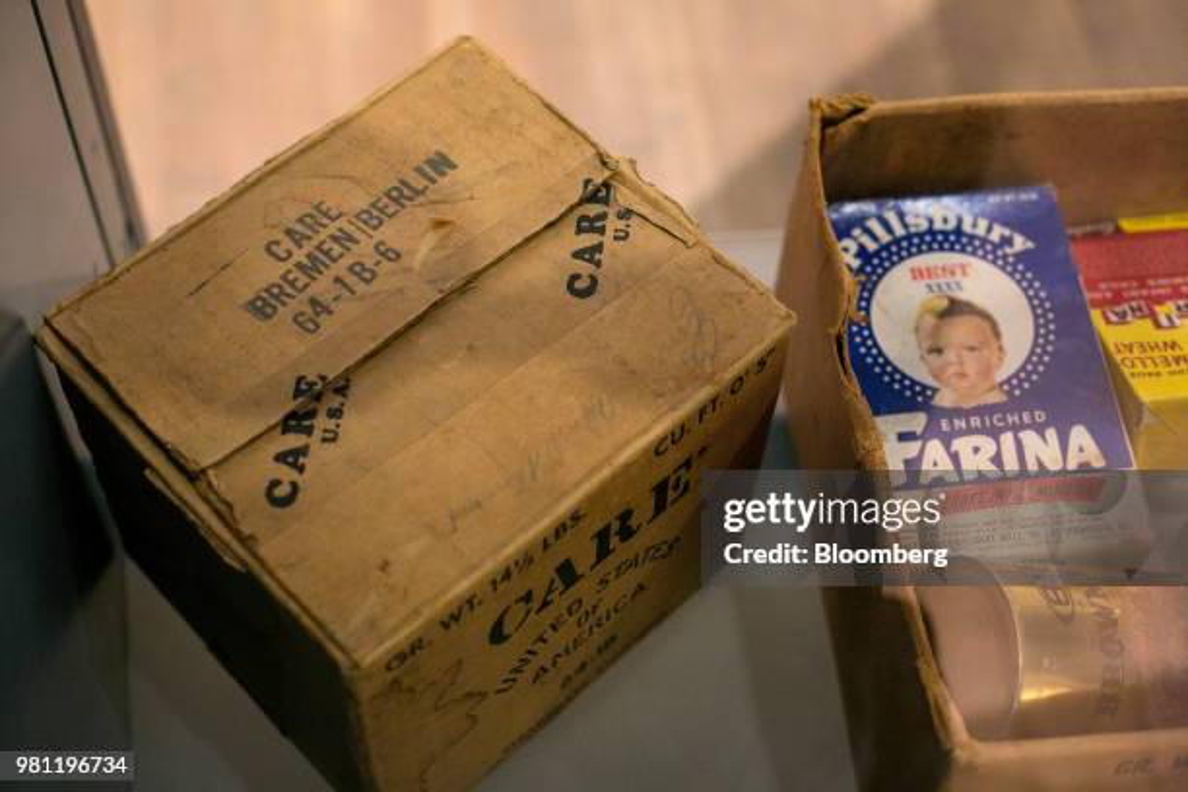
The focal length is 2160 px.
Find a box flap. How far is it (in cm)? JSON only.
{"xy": [329, 253], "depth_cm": 100.9}
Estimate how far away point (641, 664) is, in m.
1.139
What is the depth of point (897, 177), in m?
1.166
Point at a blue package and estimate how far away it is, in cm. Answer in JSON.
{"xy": [977, 338], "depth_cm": 112.1}
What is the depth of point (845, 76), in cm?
143.3
